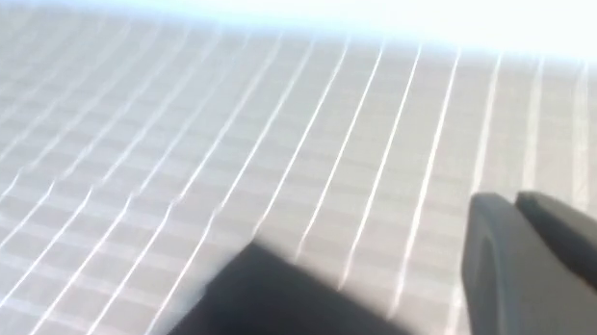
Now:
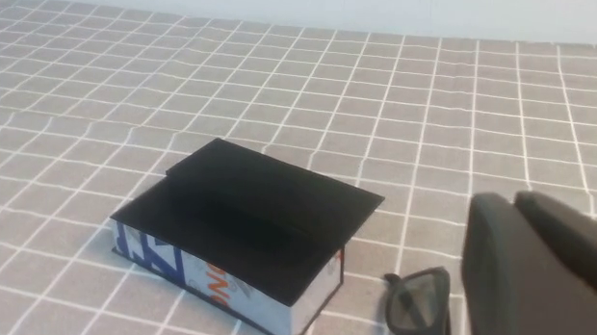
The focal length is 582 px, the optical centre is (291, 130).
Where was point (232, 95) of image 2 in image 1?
[270, 155]
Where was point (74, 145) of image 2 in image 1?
[113, 227]
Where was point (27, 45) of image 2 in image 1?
[64, 78]
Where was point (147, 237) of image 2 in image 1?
out of view
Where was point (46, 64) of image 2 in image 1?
[84, 106]
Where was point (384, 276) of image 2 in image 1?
out of view
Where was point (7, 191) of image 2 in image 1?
[50, 289]
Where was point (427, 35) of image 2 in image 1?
[480, 67]
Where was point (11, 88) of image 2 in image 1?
[50, 141]
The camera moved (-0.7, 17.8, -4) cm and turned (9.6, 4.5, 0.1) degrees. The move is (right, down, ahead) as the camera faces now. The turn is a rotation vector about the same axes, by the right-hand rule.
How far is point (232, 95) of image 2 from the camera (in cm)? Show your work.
Match in image 1: (270, 155)
Lens distortion: small
Without the rotation = (270, 155) rotated by (-9.6, -4.5, -0.1) degrees = (223, 255)
Parallax in y = 255 - 95 = 160 px
Pixels from centre = 255 - 130 = 125 px
Depth = (focal length · move down - pixels from centre · move ahead) / parallax = (582 · 17.8 - 125 · (-4)) / 160 = (10359.6 - (-500)) / 160 = 10859.6 / 160 = 67.9 cm
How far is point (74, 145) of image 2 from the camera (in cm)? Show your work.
Match in image 1: (113, 227)
Lens distortion: small
Without the rotation = (113, 227) rotated by (-9.6, -4.5, -0.1) degrees = (53, 336)
Parallax in y = 336 - 145 = 191 px
Pixels from centre = 336 - 130 = 206 px
Depth = (focal length · move down - pixels from centre · move ahead) / parallax = (582 · 17.8 - 206 · (-4)) / 191 = (10359.6 - (-824)) / 191 = 11183.6 / 191 = 58.6 cm
